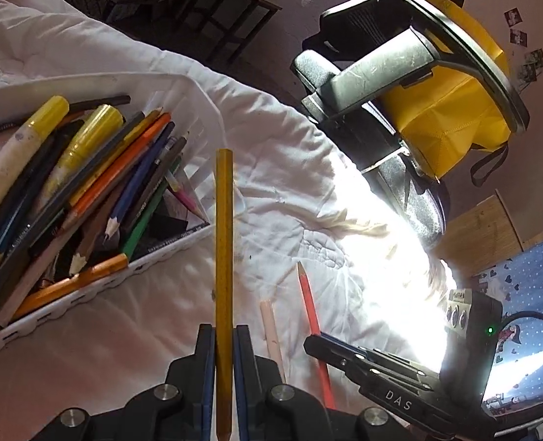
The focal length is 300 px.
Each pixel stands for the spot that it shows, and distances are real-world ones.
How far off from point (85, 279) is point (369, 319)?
31.6cm

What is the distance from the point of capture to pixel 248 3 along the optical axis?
1262mm

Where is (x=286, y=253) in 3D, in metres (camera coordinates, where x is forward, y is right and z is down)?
(0.318, 0.016, 0.035)

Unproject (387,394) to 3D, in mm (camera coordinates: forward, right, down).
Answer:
(170, 84, 113)

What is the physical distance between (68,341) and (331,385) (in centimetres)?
24.5

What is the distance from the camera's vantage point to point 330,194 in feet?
1.160

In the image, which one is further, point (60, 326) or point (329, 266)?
point (329, 266)

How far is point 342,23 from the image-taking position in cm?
47.5

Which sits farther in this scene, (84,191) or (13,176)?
(84,191)

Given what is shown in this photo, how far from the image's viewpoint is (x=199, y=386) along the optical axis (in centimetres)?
7.7

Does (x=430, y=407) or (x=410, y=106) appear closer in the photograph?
(x=430, y=407)

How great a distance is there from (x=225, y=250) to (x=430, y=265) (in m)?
0.453

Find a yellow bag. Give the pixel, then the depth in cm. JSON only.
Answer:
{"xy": [440, 123], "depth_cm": 50.0}

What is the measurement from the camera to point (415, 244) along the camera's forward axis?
0.422 metres

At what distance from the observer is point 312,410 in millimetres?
68

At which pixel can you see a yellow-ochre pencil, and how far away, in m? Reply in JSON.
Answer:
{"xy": [223, 231], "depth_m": 0.121}

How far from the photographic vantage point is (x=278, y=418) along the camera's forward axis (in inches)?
2.72

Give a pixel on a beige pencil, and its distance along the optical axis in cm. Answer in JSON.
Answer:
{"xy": [269, 325], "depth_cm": 26.5}

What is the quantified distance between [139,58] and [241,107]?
11.4cm

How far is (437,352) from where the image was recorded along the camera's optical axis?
1.524 ft

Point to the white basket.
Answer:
[26,327]
